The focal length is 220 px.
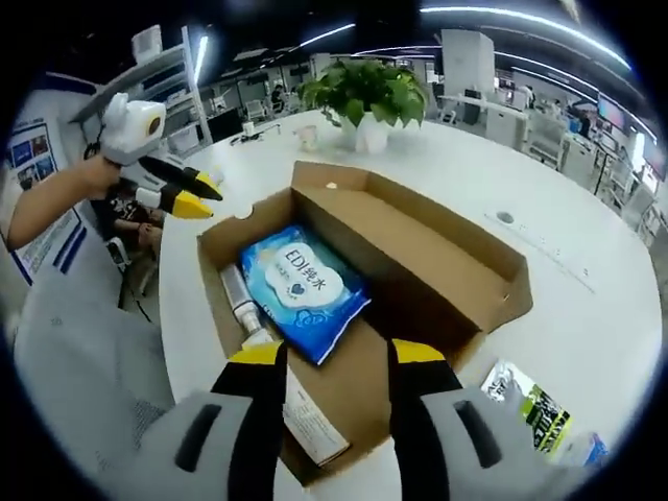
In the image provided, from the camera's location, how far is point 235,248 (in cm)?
29.2

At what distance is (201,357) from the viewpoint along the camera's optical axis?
0.216 m

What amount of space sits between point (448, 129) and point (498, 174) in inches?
19.11

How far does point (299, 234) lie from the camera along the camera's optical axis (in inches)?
12.28

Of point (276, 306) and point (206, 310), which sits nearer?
point (276, 306)

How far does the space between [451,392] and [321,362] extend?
0.572ft

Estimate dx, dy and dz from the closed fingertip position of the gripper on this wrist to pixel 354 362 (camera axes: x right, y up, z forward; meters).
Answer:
(0.008, -0.061, 0.072)

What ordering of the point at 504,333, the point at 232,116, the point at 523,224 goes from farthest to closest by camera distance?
the point at 232,116
the point at 523,224
the point at 504,333

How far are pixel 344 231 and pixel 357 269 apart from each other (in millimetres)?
45

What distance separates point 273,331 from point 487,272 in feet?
0.866

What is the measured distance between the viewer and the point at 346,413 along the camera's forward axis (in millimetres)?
160

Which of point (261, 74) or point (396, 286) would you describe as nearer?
point (396, 286)

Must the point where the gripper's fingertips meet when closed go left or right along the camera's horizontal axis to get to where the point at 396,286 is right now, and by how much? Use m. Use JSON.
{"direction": "right", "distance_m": 0.045}

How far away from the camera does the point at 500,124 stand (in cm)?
186.1

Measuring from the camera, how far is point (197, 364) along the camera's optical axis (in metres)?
0.208

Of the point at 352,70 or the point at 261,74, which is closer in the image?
the point at 352,70

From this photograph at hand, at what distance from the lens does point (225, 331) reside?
16.8cm

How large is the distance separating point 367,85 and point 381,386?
61.5cm

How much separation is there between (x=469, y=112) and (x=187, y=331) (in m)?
4.907

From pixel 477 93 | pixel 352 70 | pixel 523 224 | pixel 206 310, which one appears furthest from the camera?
pixel 477 93

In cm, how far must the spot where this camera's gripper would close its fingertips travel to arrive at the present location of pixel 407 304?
8.1

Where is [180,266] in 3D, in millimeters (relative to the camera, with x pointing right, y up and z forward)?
(-302, -39, 352)

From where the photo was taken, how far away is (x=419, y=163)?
0.527m

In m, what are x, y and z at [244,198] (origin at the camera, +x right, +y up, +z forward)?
(-0.223, 0.119, 0.504)

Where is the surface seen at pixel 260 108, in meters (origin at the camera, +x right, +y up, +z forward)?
(-1.996, 3.733, 4.813)

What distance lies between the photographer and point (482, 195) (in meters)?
0.387

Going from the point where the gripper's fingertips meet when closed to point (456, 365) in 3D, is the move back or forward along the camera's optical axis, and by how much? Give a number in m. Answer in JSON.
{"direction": "back", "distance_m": 0.019}
